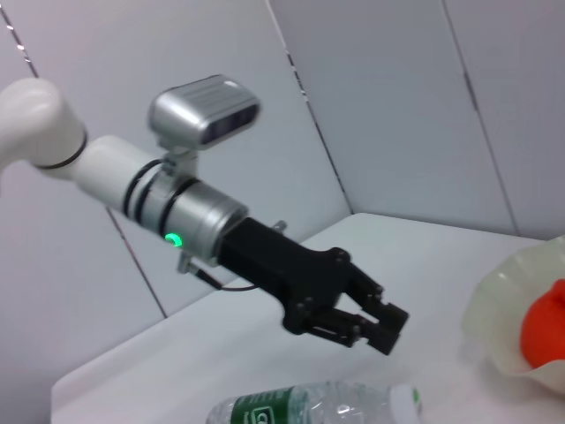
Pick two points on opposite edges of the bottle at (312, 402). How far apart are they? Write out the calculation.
Physical span: about 17.0 cm
Opposite edges: (222, 402), (420, 402)
Span in pixels = 420 - 222 = 198 px
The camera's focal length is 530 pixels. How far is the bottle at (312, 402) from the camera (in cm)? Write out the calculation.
Distance from the camera = focal length * physical span / span in pixels = 530 * 17.0 / 198 = 45.5 cm
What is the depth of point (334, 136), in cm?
97.1
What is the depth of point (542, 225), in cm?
64.3
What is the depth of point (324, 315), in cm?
39.9
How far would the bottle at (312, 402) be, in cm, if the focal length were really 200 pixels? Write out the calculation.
Distance from the camera = focal length * physical span / span in pixels = 200 * 17.0 / 198 = 17.2 cm
